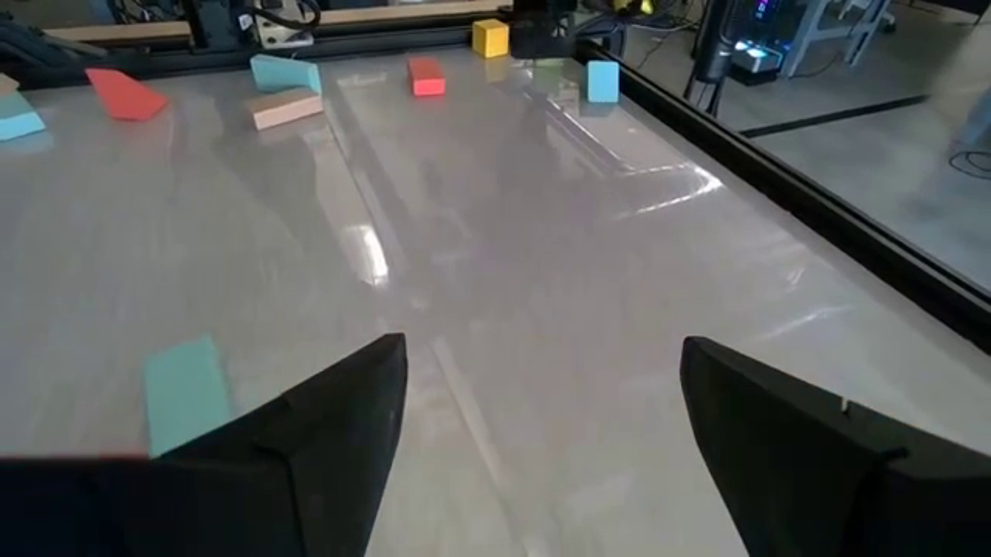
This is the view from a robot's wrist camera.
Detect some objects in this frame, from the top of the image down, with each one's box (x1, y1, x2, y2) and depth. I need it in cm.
red block: [409, 57, 446, 97], 48.4 cm
blue cube: [587, 60, 619, 102], 48.8 cm
red block: [85, 68, 169, 121], 41.2 cm
wooden block: [246, 88, 324, 130], 42.9 cm
teal block: [144, 336, 231, 456], 22.0 cm

